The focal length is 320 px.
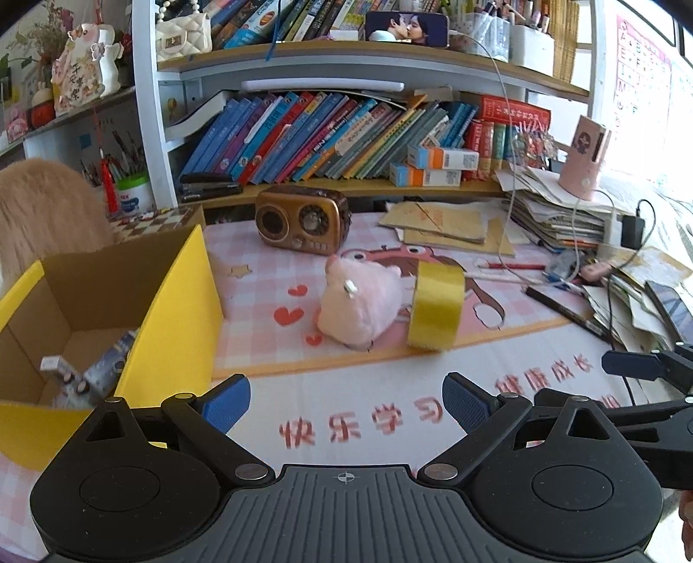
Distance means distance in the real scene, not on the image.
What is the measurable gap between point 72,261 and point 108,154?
0.608 metres

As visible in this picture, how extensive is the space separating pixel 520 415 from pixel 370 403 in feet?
0.651

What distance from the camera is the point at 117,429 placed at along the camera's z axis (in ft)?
0.239

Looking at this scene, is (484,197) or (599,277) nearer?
(599,277)

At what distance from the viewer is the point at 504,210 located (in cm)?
59.5

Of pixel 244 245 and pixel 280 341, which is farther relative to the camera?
pixel 244 245

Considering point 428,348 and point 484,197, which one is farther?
point 484,197

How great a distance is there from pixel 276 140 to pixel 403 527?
2.149ft

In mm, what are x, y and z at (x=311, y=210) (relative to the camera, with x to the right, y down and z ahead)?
(-49, -120, 425)

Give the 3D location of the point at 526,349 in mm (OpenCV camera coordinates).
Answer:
(194, 55, 311)

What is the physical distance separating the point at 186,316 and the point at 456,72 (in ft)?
2.328

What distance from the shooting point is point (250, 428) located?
9.54 inches

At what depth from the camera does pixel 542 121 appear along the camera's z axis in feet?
1.989

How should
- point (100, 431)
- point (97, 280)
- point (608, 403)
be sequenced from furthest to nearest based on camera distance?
point (97, 280) → point (608, 403) → point (100, 431)

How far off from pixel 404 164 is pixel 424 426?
1.742ft

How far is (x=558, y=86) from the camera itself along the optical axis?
48.6 centimetres

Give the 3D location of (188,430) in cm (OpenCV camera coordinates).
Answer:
(-4.2, 3.5, 7.3)

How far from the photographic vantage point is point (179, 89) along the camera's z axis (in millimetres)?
588

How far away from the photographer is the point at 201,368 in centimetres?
25.8

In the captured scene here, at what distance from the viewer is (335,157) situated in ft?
2.047

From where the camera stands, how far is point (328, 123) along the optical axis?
0.573m

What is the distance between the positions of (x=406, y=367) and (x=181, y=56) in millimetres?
605

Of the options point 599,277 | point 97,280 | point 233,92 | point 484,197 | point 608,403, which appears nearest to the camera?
point 608,403
